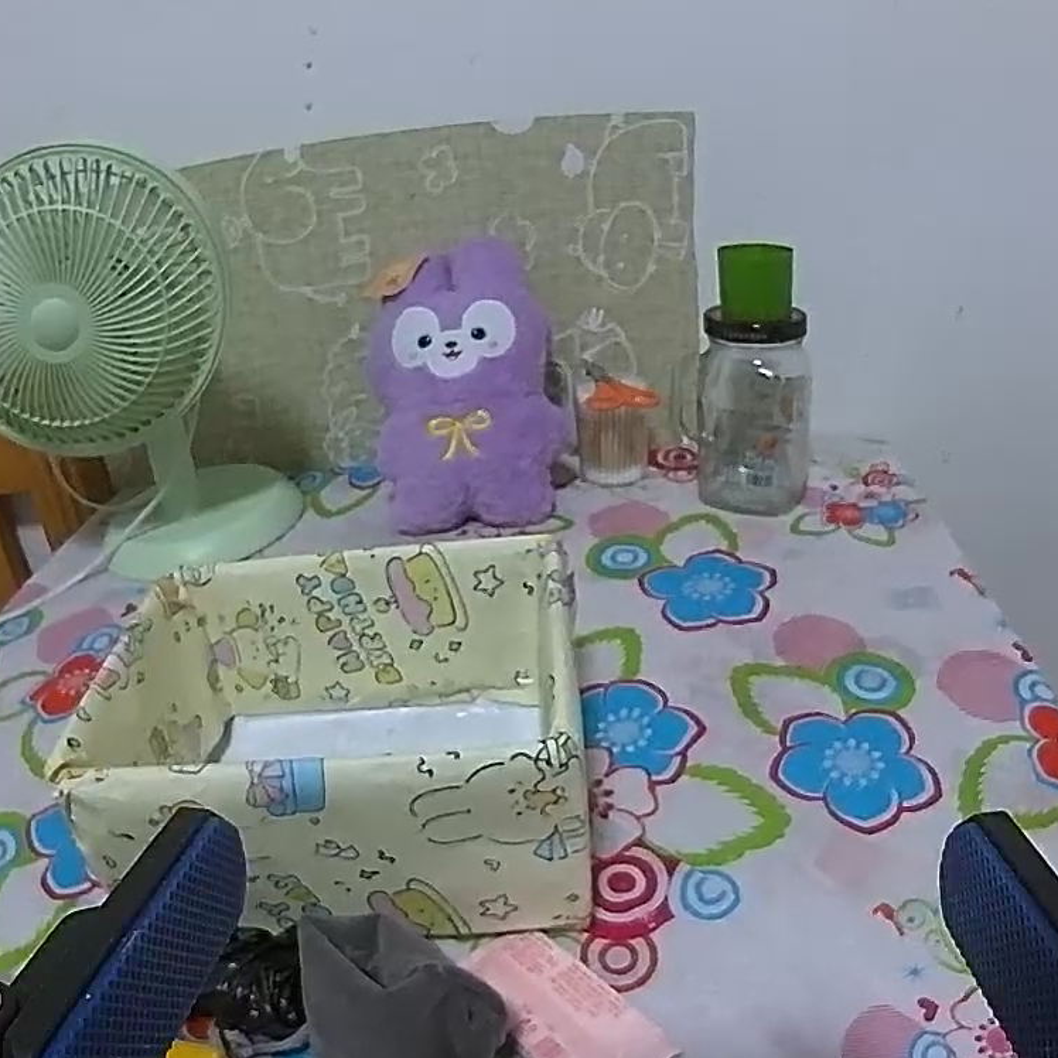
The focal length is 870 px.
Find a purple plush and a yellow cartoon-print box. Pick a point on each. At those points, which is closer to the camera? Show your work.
Purple plush: at (458, 347), depth ≈ 60.6 cm
Yellow cartoon-print box: at (381, 712), depth ≈ 43.0 cm
Depths: 43.0 < 60.6
Answer: yellow cartoon-print box
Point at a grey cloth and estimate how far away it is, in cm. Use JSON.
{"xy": [396, 1017], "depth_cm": 23.6}
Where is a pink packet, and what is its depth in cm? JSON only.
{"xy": [577, 1030], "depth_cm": 26.9}
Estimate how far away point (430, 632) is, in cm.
41.3
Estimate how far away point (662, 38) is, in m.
0.578
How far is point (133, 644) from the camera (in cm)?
34.5
